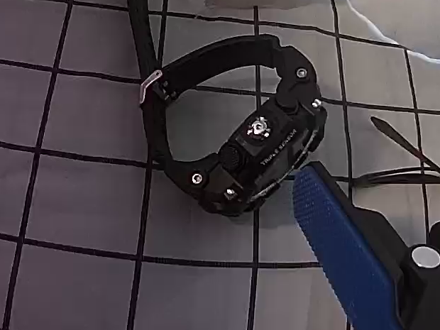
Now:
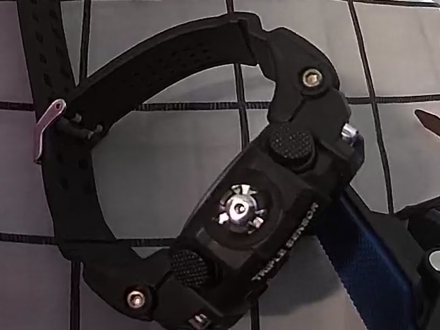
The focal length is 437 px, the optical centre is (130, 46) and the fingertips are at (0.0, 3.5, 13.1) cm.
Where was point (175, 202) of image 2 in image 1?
[211, 148]
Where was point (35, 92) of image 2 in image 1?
[139, 66]
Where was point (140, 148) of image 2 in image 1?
[193, 112]
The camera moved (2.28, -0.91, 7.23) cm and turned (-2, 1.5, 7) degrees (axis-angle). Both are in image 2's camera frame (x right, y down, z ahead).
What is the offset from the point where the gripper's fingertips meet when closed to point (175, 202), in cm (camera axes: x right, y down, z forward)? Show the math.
In image 1: (211, 148)
Lens distortion: small
With the camera's turn undone = (211, 148) rotated by (2, -1.5, -7) degrees = (209, 122)
Disparity in y = 122 − 202 = -80 px
Pixels from centre = 122 − 46 = 76 px
Depth = (focal length × move down − pixels from centre × move ahead) ÷ disparity = (437 × (-0.91) − 76 × 7.23) ÷ (-80) = (-397.67 − 549.48) ÷ (-80) = -947.15 ÷ (-80) = 11.8 cm
Right of the camera ≈ 1.3 cm
Down from the camera ≈ 4.4 cm
Offset = (right, down, depth) − fingertips = (1.3, 4.4, 11.8) − (0.0, 3.5, 13.1) = (1.3, 0.9, -1.3) cm
Between the fingers? yes
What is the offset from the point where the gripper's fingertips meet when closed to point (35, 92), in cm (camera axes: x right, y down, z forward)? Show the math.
In image 1: (139, 66)
Lens distortion: small
With the camera's turn undone = (139, 66) rotated by (2, -1.5, -7) degrees = (129, 50)
Disparity in x = 129 − 35 = 94 px
Pixels from centre = 129 − 130 = -1 px
Depth = (focal length × move right − pixels from centre × move ahead) ÷ disparity = (437 × 2.28 − (-1) × 7.23) ÷ 94 = (996.36 − (-7.23)) ÷ 94 = 1003.59 ÷ 94 = 10.7 cm
Right of the camera = (x − centre x) × depth ÷ focal length = (35 − 130) × 10.7 ÷ 437 = -2.3 cm
Down from the camera = (y − centre y) × depth ÷ focal length = (92 − 46) × 10.7 ÷ 437 = 1.1 cm
Offset = (right, down, depth) − fingertips = (-2.3, 1.1, 10.7) − (0.0, 3.5, 13.1) = (-2.3, -2.4, -2.4) cm
Between the fingers? no
